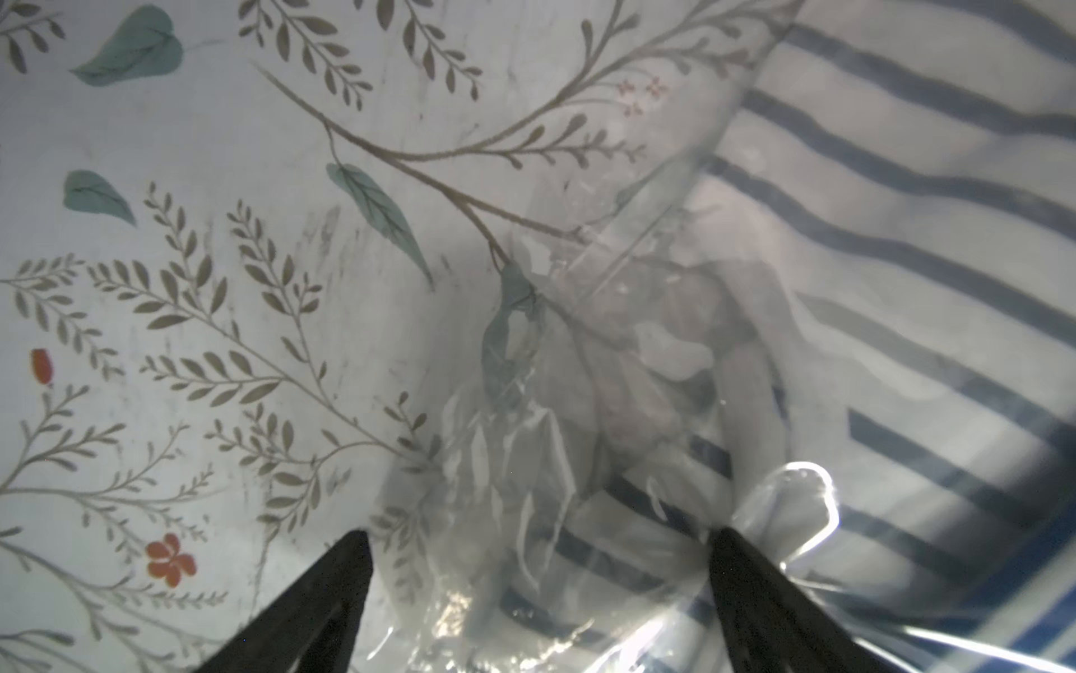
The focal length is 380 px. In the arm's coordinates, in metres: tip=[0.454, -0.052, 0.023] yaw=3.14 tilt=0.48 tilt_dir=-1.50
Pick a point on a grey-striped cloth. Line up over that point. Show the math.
Grey-striped cloth: pixel (880, 227)
Spot straight below the gripper: (539, 535)
Gap right in the image ≈ 0.085 m
Gap up in the image ≈ 0.074 m
Image right, in the arm's axes = (cos(yaw), sin(yaw)) = (cos(3.14), sin(3.14)) = (-1.000, 0.002)
Image up, in the arm's axes = (-sin(yaw), cos(yaw)) = (-0.002, -1.000)
Move = gap right × image right + gap up × image up = 0.085 × (-1.000, 0.002) + 0.074 × (-0.002, -1.000) = (-0.085, -0.074) m
Target = tip + move = (0.454, -0.052) + (-0.085, -0.074) = (0.369, -0.126) m
Length of the move = √((-0.085)² + (-0.074)²) = 0.113 m
Lined up before moving (within 0.02 m)? 0.113 ≥ 0.02, so no
